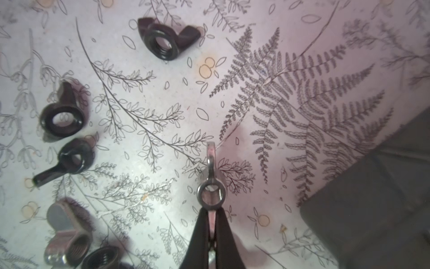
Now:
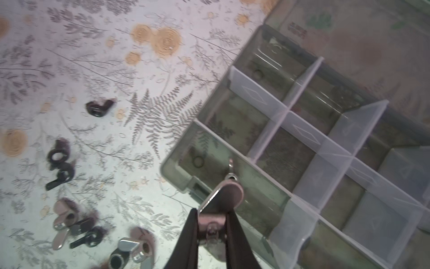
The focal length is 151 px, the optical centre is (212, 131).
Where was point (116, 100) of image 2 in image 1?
[204, 32]
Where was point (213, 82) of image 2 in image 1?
[422, 60]
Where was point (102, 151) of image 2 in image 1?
[156, 133]
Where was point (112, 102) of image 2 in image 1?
[197, 35]
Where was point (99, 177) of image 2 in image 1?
[143, 181]
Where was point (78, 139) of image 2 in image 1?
[110, 93]
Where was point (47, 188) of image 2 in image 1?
[38, 182]
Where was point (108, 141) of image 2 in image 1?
[171, 117]
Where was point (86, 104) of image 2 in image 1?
[137, 21]
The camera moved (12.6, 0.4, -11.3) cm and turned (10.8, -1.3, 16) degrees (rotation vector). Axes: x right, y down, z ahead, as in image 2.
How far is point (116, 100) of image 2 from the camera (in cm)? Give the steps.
In image 1: (204, 32)
Lens distortion: small, but non-square pixels can throw off triangulation
Estimated depth ≈ 22.4 cm
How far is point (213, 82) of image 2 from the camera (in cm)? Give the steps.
In image 1: (422, 60)
Lens distortion: small, but non-square pixels can throw off triangulation
Estimated depth ≈ 22.0 cm
